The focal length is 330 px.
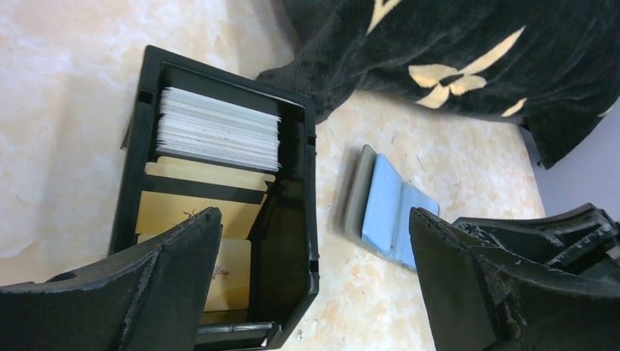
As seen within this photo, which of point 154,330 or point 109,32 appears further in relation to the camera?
point 109,32

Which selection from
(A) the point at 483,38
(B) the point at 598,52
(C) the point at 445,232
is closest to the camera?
(C) the point at 445,232

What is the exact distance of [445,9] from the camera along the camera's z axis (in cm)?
28.4

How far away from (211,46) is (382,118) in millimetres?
225

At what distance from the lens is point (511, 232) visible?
1.004ft

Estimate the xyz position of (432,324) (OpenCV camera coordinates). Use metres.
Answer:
(0.045, 0.055, 0.120)

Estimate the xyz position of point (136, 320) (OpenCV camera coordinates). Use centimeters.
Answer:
(-4.2, 3.5, 8.0)

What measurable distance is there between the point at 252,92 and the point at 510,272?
0.622 ft

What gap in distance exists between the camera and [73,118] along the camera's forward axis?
227 millimetres

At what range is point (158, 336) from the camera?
0.09 meters

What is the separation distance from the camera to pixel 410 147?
43.9 centimetres

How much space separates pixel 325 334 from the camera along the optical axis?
11.61 inches

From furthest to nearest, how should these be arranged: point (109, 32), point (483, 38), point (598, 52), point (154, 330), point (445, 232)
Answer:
point (598, 52)
point (483, 38)
point (109, 32)
point (445, 232)
point (154, 330)

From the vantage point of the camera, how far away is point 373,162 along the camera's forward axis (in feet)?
1.16

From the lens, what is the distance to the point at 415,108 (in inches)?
18.47

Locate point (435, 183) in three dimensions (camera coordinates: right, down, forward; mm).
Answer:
(173, 11, 450)

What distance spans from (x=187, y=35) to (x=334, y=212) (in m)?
0.22

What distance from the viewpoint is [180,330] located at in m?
0.10

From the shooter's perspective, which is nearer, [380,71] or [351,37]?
[351,37]

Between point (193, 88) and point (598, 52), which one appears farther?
point (598, 52)

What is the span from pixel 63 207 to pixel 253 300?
148mm

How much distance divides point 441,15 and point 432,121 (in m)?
0.22

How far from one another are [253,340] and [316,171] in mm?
171
